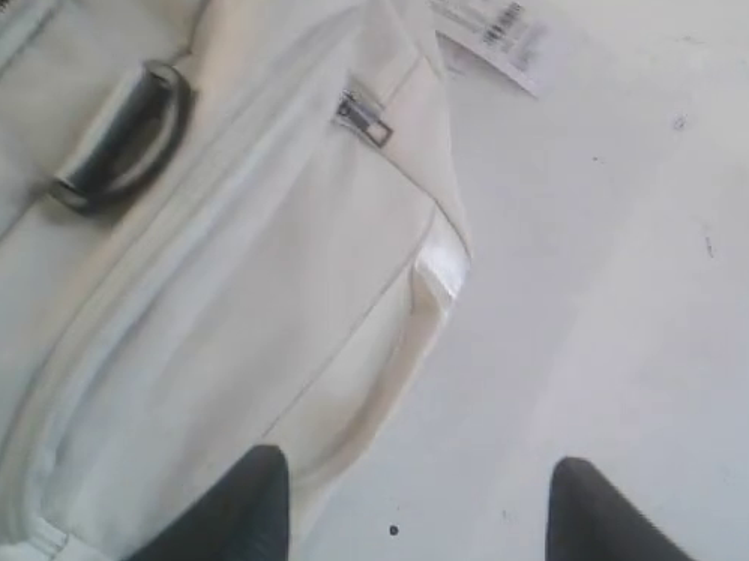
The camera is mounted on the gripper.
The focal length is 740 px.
jaw tip to the small paper label distance = 35.6 centimeters
the zipper slider at column 357, row 110 depth along approach from fingertips = 24.7 centimeters
the zipper slider at column 357, row 110 offset left or right of the jaws = left: 2.5 centimeters
